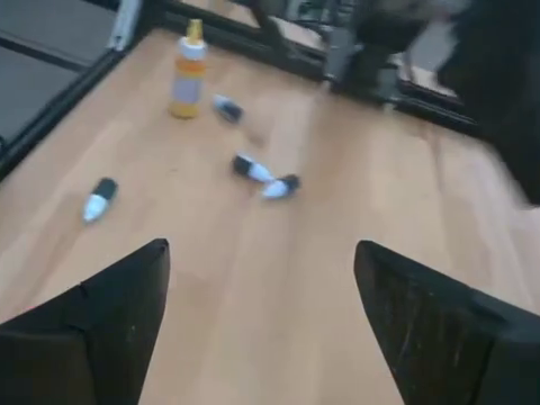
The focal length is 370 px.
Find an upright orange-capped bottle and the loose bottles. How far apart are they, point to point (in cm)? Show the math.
Upright orange-capped bottle: pixel (191, 69), depth: about 41.8 cm
Loose bottles: pixel (258, 174), depth: about 41.5 cm
Gap in the image plane: about 14.4 cm
Depth gap = 41.8 - 41.5 = 0.3 cm
Straight-line distance = sqrt(gap in the image plane^2 + depth gap^2) = sqrt(14.4^2 + 0.3^2) = 14.4 cm
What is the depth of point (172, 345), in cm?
28.7
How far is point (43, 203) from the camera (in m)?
0.342
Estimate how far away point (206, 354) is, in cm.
28.9
